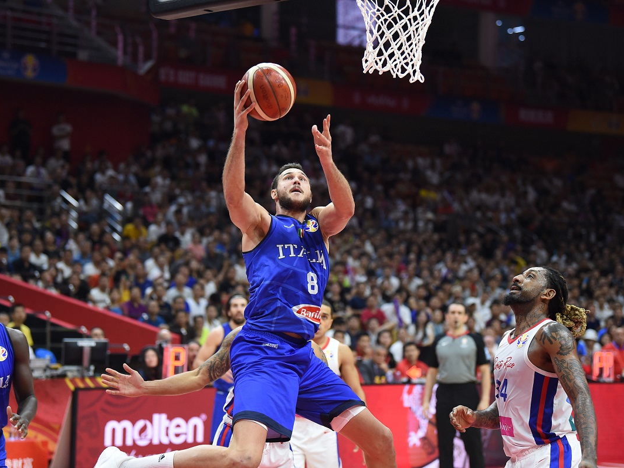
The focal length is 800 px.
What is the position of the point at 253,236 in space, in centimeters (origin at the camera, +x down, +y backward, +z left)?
(1, -476, 35)

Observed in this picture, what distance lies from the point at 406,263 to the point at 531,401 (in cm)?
1394

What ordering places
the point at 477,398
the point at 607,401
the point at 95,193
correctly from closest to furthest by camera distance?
the point at 477,398 → the point at 607,401 → the point at 95,193

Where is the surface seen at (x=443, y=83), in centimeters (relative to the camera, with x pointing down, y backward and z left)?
(-458, -2434, -401)

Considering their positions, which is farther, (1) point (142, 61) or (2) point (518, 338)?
(1) point (142, 61)

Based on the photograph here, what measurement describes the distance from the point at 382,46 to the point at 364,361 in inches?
199

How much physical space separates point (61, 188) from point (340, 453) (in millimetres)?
9900

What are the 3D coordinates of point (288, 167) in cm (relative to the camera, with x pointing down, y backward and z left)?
(-42, -500, 15)

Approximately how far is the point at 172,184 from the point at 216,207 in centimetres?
116

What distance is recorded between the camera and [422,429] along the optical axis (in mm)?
9601

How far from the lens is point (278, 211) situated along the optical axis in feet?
16.5

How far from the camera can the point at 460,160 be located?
24.9 meters

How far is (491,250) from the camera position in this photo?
20.4 m

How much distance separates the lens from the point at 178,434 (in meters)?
8.52

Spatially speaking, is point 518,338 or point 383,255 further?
point 383,255

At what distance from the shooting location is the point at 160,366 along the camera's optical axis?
9387mm

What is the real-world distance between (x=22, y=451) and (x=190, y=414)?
1.75 metres

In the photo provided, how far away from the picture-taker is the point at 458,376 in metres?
8.20

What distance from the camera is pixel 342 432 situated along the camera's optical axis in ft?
15.2

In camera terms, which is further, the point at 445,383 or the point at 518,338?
the point at 445,383

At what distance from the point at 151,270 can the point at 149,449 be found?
616 centimetres

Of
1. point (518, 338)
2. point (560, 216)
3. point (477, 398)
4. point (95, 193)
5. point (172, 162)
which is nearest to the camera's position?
point (518, 338)

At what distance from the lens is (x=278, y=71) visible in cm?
492
